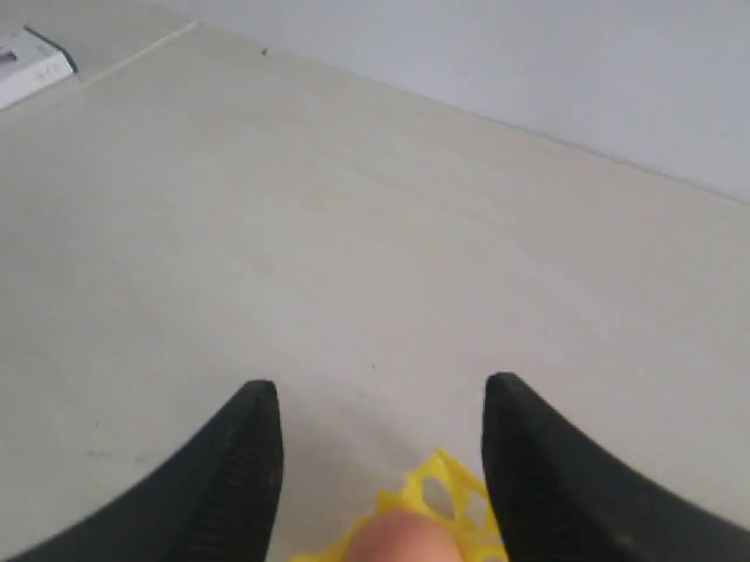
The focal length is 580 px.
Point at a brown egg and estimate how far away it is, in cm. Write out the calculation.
Location: (396, 535)
Endpoints: (353, 536), (451, 536)
Size in pixels = 451 - 353 = 98 px
Physical size: about 3.4 cm
Depth = focal length * physical size / size in pixels = 580 * 3.4 / 98 = 20.1 cm
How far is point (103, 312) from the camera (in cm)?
37.4
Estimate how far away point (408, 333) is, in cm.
33.3
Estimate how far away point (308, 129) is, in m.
0.48
